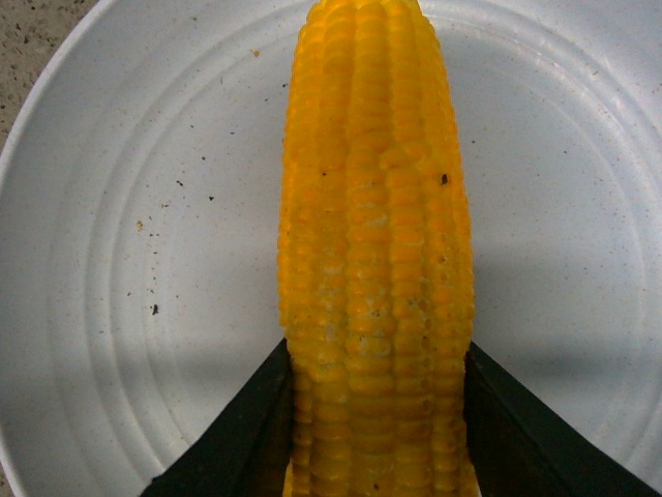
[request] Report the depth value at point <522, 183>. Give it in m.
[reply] 0.128 m from the camera.
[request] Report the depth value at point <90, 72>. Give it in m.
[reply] 0.109 m from the camera.
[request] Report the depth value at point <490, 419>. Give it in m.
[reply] 0.079 m from the camera.
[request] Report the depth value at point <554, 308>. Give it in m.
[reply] 0.127 m from the camera.
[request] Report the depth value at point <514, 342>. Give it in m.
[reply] 0.127 m from the camera.
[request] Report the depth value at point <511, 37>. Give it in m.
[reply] 0.124 m from the camera.
